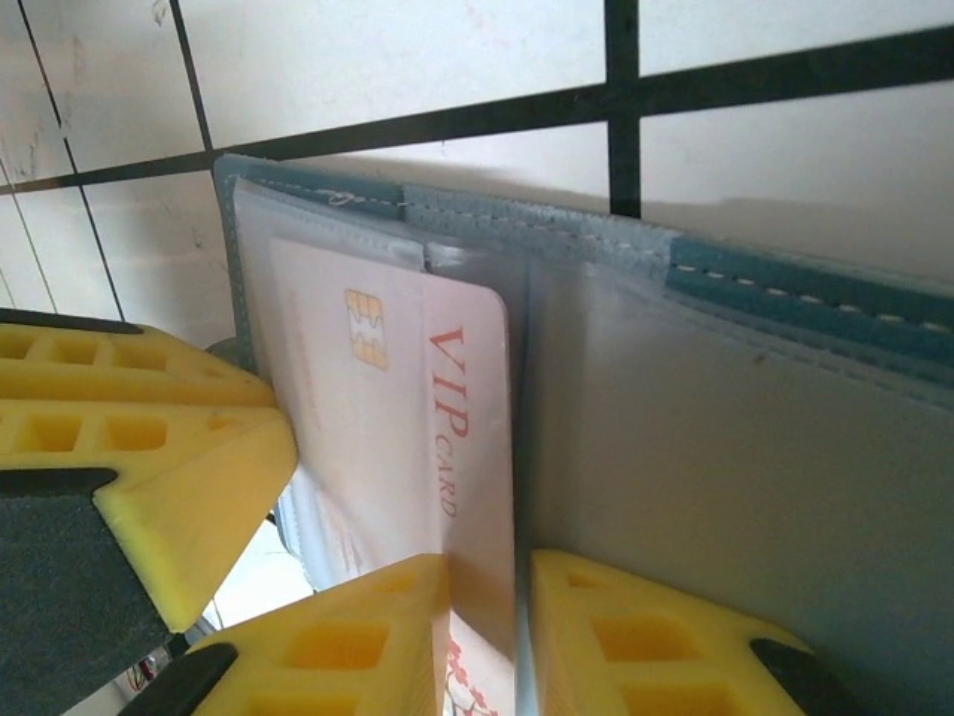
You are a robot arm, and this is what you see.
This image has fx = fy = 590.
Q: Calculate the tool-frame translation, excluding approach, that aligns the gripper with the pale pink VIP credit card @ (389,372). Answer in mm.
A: It's 16 mm left and 30 mm up in the gripper's frame.
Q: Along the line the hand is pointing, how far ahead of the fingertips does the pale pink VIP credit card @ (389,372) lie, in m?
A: Roughly 0.015 m.
